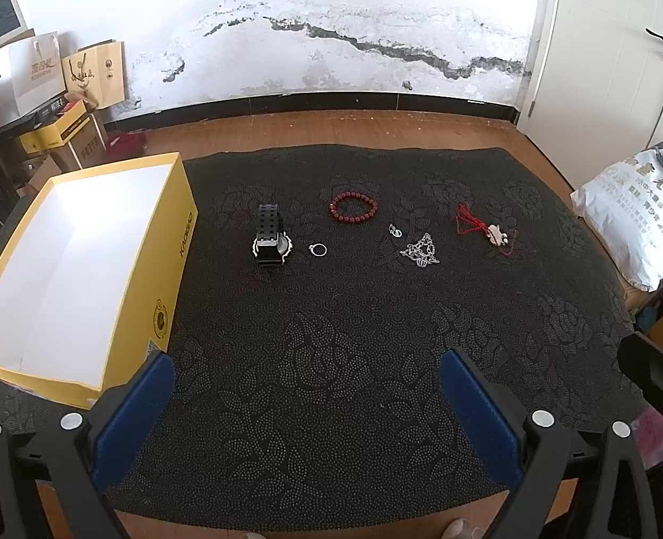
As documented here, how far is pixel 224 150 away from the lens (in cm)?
134.1

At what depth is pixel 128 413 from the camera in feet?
0.23

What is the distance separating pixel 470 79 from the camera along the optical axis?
1.49m

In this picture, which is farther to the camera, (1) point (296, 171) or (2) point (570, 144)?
(2) point (570, 144)

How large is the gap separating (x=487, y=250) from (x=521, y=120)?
1.75 metres

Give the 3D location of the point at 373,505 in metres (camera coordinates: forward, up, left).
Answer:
(0.234, -0.210, -0.043)

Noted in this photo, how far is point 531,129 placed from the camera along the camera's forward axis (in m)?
1.54

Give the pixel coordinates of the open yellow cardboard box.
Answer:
[90,265]

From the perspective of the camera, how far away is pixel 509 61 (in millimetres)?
1391

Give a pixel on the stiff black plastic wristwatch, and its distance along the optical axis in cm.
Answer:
[272,239], 35.4 cm

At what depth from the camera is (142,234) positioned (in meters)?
0.41

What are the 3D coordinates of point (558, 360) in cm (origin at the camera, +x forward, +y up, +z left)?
(32.3, -11.4, -28.5)

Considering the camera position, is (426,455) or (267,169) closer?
(426,455)

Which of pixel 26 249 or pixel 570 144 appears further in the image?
pixel 570 144

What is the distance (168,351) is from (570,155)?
73.28 inches

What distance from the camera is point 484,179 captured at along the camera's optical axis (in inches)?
20.92

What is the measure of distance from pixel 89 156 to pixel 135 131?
0.40 meters

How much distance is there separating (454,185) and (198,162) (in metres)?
0.45

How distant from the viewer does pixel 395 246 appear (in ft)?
1.38
